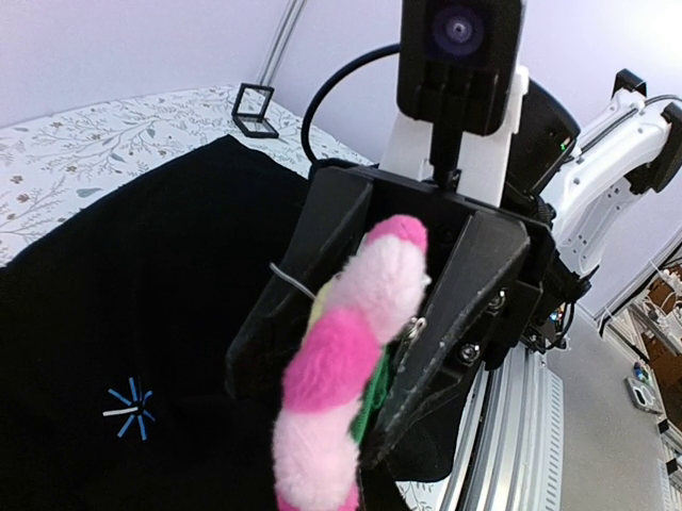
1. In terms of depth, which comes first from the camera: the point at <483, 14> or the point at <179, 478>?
point at <483, 14>
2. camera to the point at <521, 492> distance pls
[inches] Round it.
12
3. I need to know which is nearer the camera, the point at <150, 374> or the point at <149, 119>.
point at <150, 374>
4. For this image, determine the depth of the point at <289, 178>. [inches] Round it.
22
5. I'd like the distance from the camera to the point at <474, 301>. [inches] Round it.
3
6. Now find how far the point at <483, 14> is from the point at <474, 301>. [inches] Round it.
3
